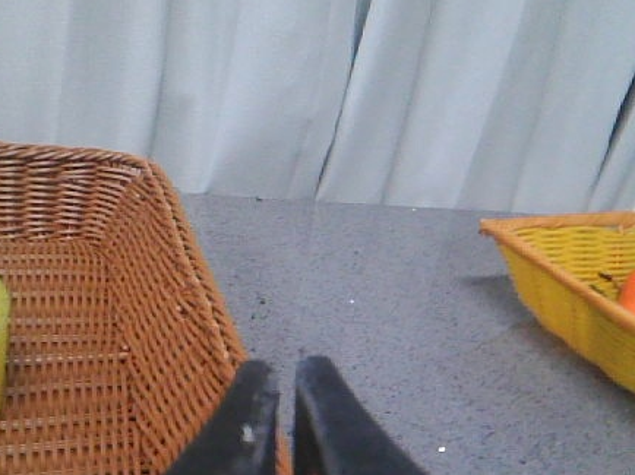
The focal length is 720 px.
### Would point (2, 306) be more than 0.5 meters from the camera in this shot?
No.

